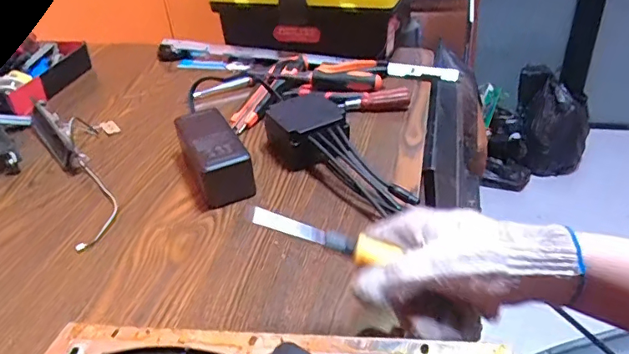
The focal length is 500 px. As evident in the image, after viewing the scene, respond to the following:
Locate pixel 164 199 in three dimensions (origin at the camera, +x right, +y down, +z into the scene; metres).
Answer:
(-0.161, 0.024, 0.535)

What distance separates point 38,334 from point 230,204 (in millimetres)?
202

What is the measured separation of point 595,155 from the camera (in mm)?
1622

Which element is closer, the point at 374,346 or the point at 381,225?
the point at 374,346

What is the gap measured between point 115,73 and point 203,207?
1.444ft

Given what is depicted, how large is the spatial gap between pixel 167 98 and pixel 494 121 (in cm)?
144.7

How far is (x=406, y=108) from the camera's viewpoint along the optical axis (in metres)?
0.650

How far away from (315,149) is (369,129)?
127mm

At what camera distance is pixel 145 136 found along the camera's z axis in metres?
0.646

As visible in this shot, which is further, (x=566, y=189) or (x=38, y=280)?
(x=566, y=189)

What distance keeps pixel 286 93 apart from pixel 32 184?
0.333 meters

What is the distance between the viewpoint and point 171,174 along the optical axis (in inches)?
22.31

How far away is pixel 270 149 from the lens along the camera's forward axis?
1.972 ft

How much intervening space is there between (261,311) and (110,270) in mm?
152

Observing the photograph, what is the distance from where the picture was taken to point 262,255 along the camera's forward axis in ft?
1.469

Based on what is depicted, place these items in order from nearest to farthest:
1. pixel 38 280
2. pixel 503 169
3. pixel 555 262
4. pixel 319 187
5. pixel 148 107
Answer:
1. pixel 555 262
2. pixel 38 280
3. pixel 319 187
4. pixel 148 107
5. pixel 503 169

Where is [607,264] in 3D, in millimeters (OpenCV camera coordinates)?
(182, 54, 309)

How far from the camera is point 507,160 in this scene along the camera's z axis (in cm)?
161.9

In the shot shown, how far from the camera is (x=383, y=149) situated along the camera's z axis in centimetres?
59.3

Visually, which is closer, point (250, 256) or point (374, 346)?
point (374, 346)

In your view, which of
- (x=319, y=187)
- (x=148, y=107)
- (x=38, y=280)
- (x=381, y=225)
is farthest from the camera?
(x=148, y=107)

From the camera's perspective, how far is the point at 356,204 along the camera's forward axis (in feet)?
1.652

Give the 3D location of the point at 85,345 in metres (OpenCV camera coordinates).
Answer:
(-0.174, 0.128, 0.378)
